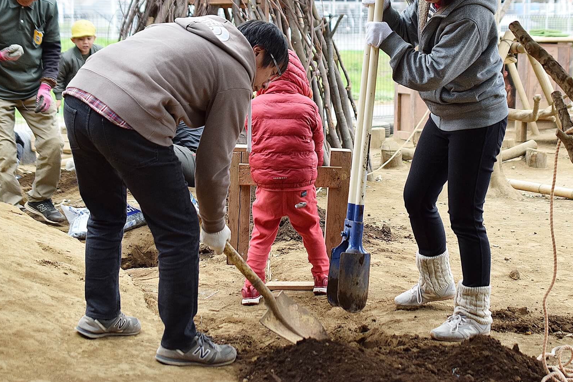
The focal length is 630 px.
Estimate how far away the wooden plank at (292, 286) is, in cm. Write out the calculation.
Endpoints: (266, 285), (313, 285)
Actual size ≈ 25.6 cm
Apparent size = 313 - 266 = 47 px
Distance from the camera = focal length * actual size / apparent size = 630 * 25.6 / 47 = 343.1 cm
